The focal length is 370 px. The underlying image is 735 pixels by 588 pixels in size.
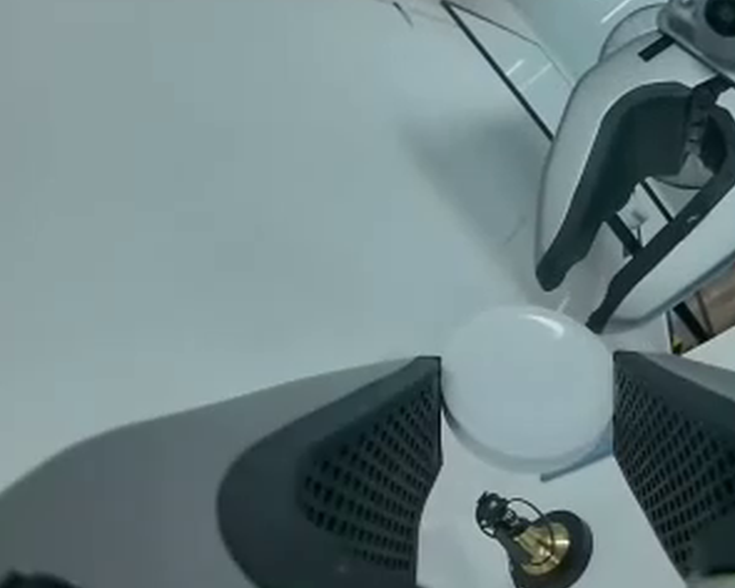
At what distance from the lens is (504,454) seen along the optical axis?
96 millimetres

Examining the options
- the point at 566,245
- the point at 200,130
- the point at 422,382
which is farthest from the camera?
the point at 200,130

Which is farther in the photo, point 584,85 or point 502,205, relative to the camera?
point 502,205

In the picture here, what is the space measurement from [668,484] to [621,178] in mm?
119

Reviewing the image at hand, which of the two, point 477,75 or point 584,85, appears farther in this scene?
point 477,75

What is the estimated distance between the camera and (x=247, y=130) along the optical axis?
2.383 feet

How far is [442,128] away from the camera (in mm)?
1181

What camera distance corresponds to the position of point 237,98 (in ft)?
2.441

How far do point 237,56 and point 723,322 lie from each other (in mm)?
2109

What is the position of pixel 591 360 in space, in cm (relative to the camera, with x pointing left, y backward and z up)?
(-5.8, -9.3, -2.1)

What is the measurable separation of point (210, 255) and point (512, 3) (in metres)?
2.972

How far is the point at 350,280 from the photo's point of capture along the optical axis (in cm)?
71.6

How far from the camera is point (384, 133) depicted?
0.986 metres

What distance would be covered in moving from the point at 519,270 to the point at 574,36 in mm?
2313

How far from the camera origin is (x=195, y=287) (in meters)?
0.564

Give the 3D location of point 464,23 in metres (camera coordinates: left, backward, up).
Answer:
(-0.221, -0.869, 0.755)

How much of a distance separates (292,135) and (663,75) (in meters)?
0.789

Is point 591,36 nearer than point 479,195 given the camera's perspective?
No

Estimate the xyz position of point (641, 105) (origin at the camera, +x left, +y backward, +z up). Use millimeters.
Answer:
(-97, -100, 66)

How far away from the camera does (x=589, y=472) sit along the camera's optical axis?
57.0 centimetres

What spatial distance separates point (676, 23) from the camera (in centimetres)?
8.3

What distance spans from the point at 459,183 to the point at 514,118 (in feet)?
3.097

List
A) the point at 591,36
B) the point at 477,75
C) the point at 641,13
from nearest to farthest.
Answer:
the point at 641,13
the point at 477,75
the point at 591,36
